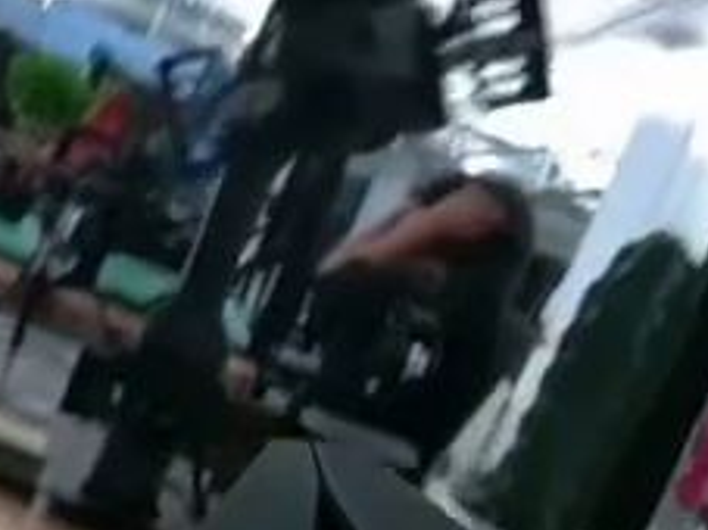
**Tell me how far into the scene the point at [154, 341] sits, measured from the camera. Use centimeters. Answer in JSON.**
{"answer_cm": 73.0}

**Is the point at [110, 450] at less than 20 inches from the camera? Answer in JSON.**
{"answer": false}

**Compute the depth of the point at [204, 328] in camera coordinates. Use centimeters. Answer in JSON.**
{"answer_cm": 74.1}

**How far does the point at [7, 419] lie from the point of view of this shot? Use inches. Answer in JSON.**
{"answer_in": 33.6}

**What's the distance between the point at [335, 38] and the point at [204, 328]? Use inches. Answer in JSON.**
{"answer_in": 13.1}

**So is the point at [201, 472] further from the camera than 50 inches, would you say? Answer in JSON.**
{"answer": false}

